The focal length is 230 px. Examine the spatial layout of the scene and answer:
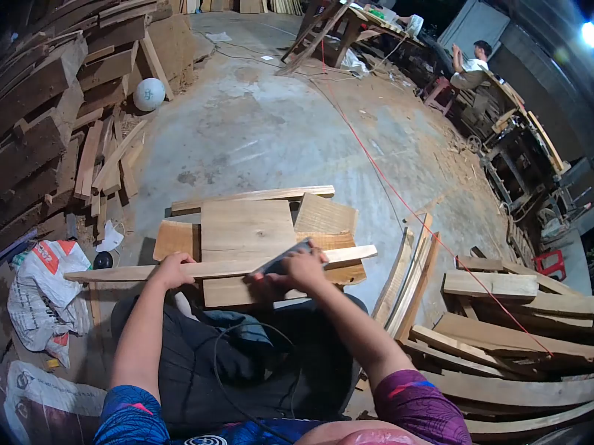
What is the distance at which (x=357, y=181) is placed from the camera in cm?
110.2

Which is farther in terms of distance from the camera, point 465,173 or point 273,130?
point 465,173

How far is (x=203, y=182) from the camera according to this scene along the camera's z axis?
2.798 feet

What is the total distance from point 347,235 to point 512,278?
944 mm

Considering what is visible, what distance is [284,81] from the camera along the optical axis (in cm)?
138.5

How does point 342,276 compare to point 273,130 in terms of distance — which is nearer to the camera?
point 342,276

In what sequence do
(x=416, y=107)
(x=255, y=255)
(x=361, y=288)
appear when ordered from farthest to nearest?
(x=416, y=107)
(x=361, y=288)
(x=255, y=255)

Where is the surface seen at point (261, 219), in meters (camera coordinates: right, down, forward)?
(-0.109, -0.009, 0.705)

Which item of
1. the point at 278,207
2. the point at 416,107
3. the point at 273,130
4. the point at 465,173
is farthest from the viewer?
the point at 416,107

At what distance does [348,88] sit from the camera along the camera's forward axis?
62.41 inches

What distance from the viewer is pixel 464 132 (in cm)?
225.7

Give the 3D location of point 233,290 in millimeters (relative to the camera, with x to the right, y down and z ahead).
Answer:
(-169, 179, 571)

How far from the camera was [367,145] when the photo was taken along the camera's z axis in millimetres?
1252

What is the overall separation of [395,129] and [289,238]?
1.285 metres

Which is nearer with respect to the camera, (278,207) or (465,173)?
(278,207)

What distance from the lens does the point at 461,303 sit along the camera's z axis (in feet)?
2.890

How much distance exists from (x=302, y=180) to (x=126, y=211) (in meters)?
0.757

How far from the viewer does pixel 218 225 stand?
654 mm

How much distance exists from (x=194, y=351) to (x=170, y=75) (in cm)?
131.7

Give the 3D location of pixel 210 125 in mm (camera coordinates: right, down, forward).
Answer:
(-433, -488, 1018)

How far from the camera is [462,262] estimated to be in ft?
3.505

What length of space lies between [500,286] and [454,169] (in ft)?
3.772

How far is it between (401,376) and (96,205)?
1.017 m
